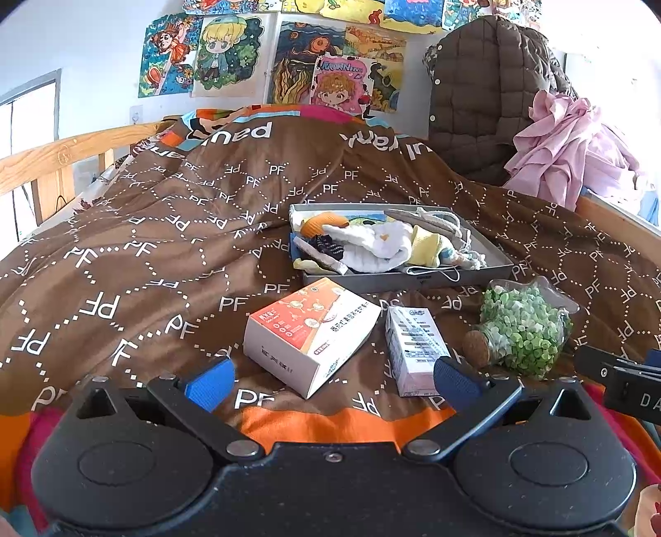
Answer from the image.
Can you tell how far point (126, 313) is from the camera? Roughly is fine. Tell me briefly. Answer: About 223 mm from the camera.
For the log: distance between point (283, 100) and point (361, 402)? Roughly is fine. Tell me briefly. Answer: Estimated: 1168 mm.
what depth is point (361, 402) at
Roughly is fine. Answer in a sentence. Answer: Its depth is about 249 mm.
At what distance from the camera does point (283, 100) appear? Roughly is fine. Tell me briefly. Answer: Depth: 1046 mm.
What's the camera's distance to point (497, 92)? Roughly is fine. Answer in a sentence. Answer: The depth is 717 mm.
